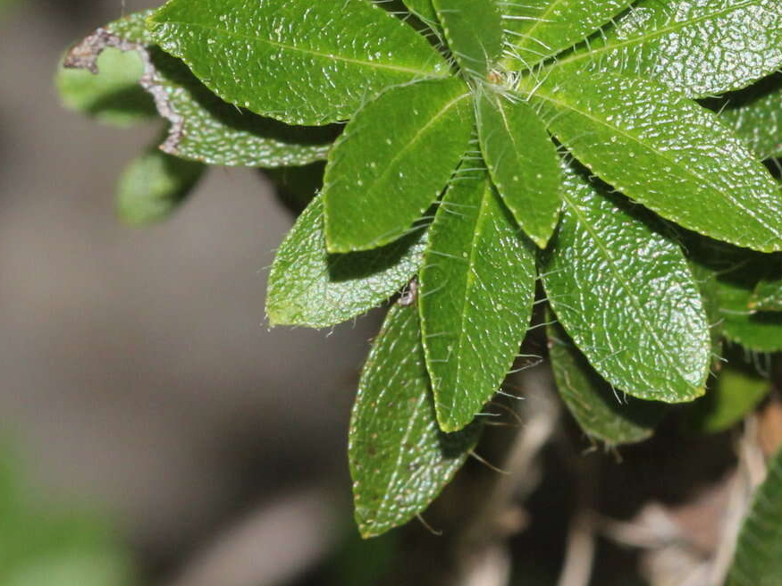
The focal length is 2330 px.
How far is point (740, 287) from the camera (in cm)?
12.7
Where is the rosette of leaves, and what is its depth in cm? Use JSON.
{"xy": [505, 112], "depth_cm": 11.7}
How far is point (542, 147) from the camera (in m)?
0.115
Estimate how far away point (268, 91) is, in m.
0.115
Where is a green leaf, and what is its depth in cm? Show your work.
Pixel: (289, 44)
Opposite edges: (154, 22), (446, 70)
Size in pixels = √((446 − 154)² + (70 − 22)²) = 296 px
Actual size ≈ 1.5 cm
Distance = focal length × actual size ÷ size in pixels = 2330 × 1.5 ÷ 296 = 11.8 cm
